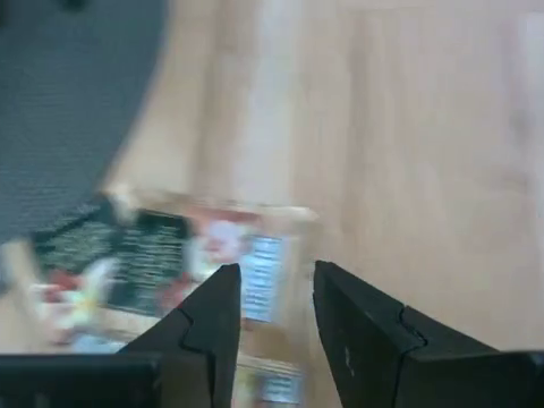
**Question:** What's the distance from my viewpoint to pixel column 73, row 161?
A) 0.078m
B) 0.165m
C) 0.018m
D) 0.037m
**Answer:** B

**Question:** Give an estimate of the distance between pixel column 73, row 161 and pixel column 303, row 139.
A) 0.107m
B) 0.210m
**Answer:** A

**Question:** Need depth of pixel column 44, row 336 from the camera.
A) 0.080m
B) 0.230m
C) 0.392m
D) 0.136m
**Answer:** D

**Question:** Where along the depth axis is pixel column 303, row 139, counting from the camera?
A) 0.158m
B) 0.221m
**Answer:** A

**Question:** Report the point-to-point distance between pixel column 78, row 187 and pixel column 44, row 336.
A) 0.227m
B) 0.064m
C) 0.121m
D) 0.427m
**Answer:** B

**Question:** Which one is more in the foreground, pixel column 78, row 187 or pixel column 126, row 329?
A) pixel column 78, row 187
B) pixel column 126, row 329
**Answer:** B

